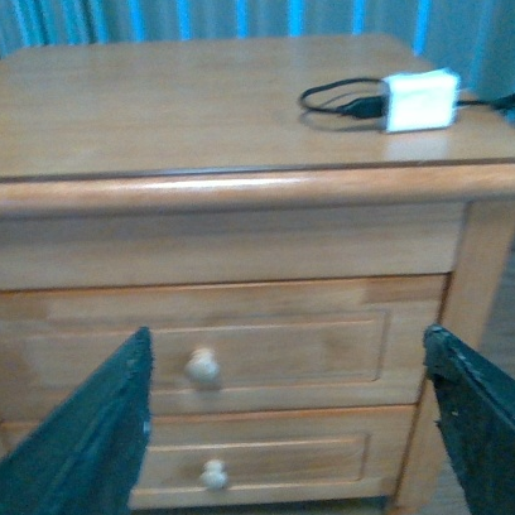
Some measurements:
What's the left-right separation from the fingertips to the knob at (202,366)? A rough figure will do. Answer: 4 cm to the left
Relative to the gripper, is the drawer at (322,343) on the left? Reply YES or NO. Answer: NO
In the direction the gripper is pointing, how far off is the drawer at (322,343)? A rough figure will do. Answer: 22 cm
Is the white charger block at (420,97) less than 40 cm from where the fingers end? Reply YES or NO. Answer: YES
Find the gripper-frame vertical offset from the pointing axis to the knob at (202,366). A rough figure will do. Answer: 22 cm down
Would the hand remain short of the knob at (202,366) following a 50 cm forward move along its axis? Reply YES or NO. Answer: NO
